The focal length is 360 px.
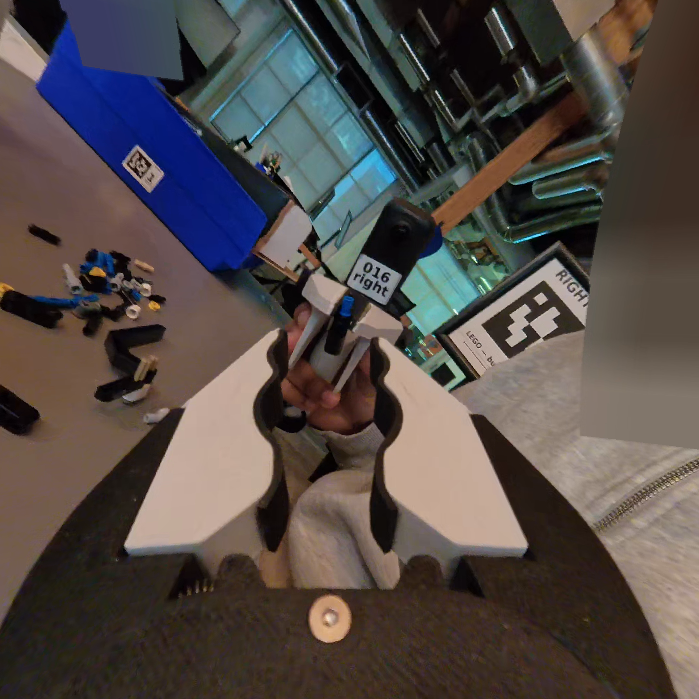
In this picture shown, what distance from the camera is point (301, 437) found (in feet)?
1.185

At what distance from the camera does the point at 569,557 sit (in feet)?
0.200

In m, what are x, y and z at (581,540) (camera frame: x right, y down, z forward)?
(0.041, 0.035, 0.064)

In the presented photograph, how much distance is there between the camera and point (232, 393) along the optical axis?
9.8 cm

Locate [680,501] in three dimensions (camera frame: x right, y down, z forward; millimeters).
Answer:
(166, 78, 184)

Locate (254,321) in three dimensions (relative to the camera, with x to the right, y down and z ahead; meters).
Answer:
(-0.130, -0.034, 0.477)

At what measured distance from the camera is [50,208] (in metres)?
0.254

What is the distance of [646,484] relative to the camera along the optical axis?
0.198 metres

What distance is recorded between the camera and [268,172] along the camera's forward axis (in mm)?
2391

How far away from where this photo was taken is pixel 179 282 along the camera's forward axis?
355mm

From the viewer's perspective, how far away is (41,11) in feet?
6.450

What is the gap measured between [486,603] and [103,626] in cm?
5.6

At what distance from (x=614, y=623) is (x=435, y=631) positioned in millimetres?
28

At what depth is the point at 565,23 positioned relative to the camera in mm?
2167

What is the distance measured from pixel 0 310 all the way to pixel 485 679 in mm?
217

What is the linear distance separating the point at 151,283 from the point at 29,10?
2924 mm
